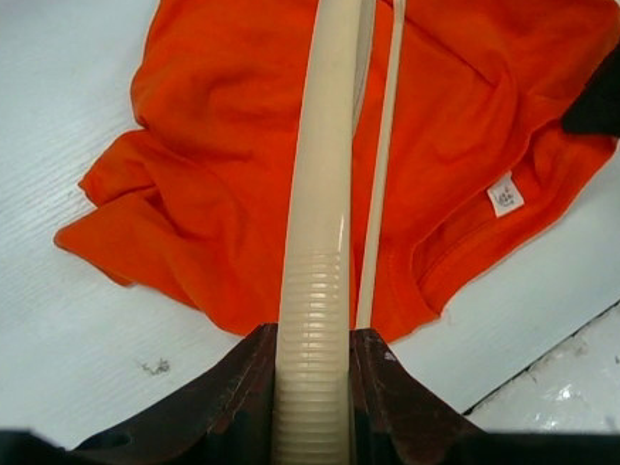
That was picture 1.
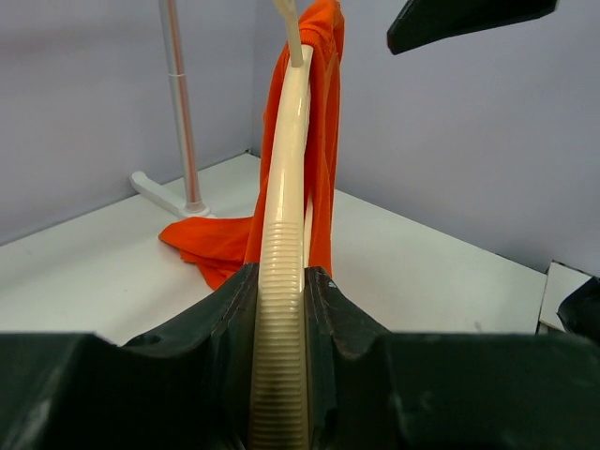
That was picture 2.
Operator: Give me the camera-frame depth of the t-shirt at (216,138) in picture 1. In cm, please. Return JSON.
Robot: {"answer_cm": 36.2}
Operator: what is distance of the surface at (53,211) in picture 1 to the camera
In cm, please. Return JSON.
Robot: {"answer_cm": 37.2}
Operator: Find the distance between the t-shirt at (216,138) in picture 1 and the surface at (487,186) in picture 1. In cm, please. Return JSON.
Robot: {"answer_cm": 18.8}
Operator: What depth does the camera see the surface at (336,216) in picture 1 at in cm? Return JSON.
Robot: {"answer_cm": 12.5}
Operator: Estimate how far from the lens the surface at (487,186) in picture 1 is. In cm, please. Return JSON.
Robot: {"answer_cm": 38.7}
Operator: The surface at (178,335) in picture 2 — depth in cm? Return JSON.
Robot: {"answer_cm": 7.6}
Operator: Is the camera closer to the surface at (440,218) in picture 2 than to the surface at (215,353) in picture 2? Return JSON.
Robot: {"answer": false}
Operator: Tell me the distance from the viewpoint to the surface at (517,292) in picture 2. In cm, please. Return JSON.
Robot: {"answer_cm": 58.2}
